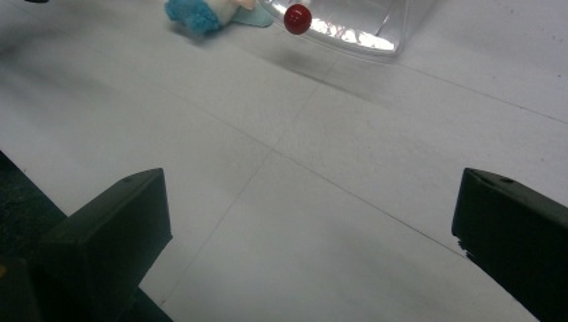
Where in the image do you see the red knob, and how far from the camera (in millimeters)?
[298,19], 176 millimeters

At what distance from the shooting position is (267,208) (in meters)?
0.169

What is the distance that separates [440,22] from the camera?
198 mm

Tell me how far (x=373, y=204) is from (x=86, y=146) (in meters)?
0.205

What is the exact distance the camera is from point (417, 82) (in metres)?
0.183

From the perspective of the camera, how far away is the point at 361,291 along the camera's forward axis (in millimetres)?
143

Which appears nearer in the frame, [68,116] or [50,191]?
[50,191]

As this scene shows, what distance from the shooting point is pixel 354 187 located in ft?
0.539

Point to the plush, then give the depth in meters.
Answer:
(201, 14), 0.212 meters

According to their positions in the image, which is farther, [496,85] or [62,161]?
[62,161]

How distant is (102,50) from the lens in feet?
0.829

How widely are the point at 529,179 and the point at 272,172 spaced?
137mm

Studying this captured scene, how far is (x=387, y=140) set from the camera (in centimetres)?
17.2

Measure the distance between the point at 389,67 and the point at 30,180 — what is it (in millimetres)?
267

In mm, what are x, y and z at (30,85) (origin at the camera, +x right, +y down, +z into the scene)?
(-222, -66, 253)

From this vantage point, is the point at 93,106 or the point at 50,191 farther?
the point at 93,106

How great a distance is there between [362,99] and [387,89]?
0.058 feet

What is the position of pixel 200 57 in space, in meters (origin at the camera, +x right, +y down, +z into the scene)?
(-0.065, -0.081, 0.227)

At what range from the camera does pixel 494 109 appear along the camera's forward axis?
0.167 m
